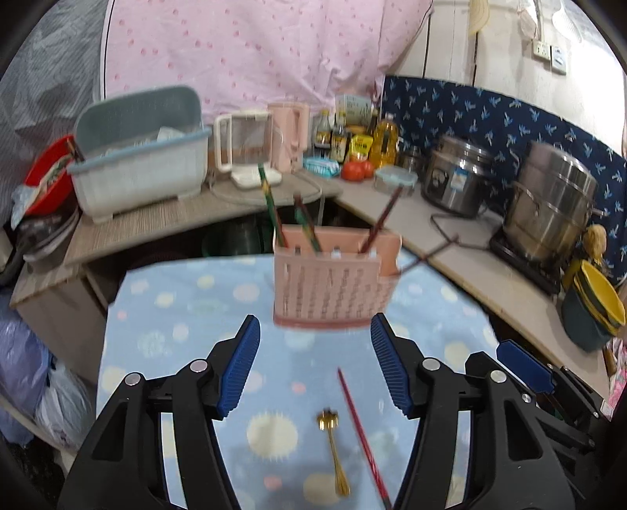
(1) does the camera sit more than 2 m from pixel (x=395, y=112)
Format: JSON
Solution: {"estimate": false}
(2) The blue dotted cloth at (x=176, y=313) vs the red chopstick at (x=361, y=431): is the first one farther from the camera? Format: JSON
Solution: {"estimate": true}
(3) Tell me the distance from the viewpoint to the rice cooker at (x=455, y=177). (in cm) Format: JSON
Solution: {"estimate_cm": 66.7}
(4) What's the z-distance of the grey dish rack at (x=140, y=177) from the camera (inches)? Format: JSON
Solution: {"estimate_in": 17.6}
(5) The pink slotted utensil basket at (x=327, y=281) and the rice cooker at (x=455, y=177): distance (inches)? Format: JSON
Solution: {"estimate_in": 25.1}
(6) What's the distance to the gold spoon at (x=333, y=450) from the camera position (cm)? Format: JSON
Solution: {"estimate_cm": 21.5}
